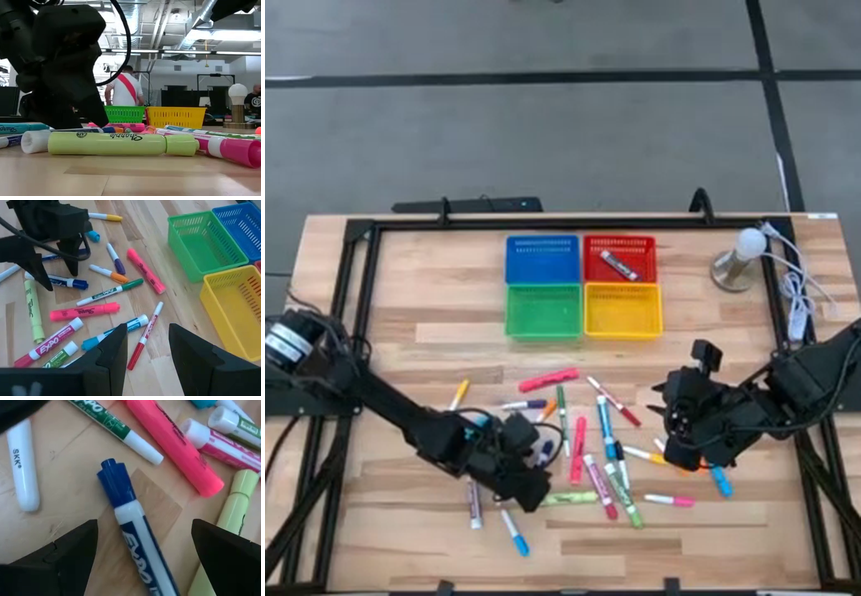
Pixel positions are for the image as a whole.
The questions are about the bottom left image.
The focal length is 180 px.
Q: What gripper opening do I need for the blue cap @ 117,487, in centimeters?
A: 1.6 cm.
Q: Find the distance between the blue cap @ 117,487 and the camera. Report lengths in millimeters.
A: 100 mm.
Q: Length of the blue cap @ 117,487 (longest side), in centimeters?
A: 2.7 cm.
